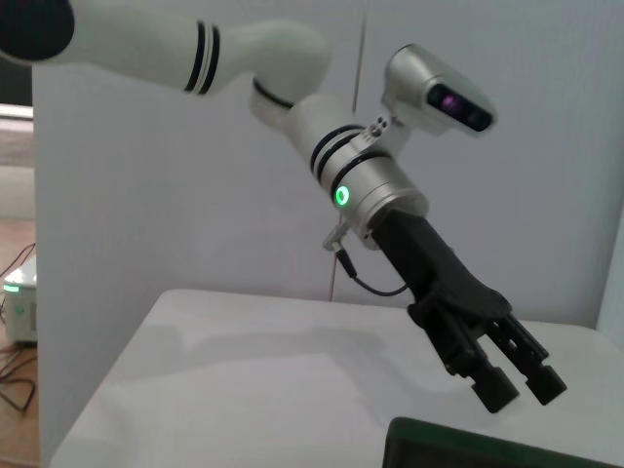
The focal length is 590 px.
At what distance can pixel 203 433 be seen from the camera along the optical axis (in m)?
0.471

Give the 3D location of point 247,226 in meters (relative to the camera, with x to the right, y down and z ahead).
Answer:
(-0.094, -0.012, 0.774)

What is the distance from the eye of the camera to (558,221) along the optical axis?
2.638 ft

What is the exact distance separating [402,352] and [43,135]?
0.506 meters

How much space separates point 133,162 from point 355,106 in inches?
11.29

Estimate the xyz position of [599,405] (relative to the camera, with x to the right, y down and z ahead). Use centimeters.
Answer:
(29.2, 17.7, 62.1)

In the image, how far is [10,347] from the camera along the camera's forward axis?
2.221 metres

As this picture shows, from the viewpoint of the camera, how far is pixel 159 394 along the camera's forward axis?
0.517m

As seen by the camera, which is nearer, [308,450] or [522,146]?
[308,450]

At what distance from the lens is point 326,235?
30.87 inches

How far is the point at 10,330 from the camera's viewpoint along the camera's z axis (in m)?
2.261

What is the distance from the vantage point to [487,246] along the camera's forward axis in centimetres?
80.8

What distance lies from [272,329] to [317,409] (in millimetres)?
168

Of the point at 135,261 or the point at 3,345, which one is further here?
the point at 3,345

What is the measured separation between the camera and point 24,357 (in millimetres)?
2165

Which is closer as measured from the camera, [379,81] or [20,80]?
[379,81]

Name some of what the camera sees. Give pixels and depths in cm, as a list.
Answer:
- green light (15, 289): 220.3 cm

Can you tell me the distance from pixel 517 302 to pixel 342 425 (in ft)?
1.387
